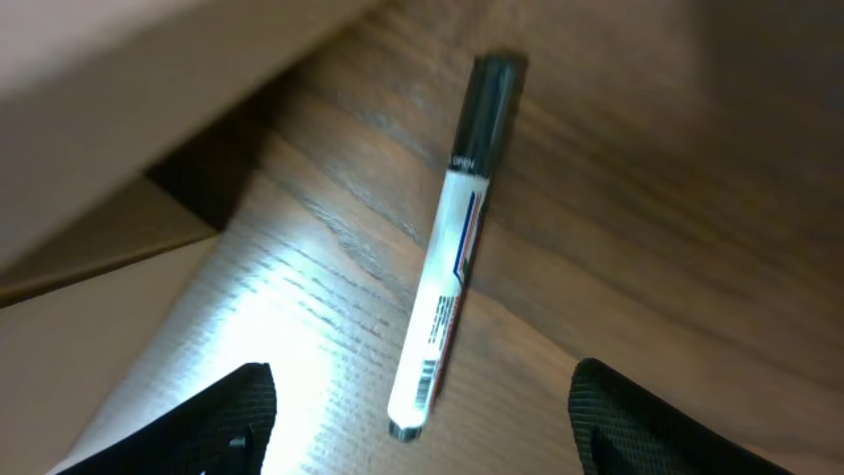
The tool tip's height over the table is 0.068 meters.
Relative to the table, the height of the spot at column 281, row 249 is 0.000 meters.
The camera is 0.156 meters above the table.
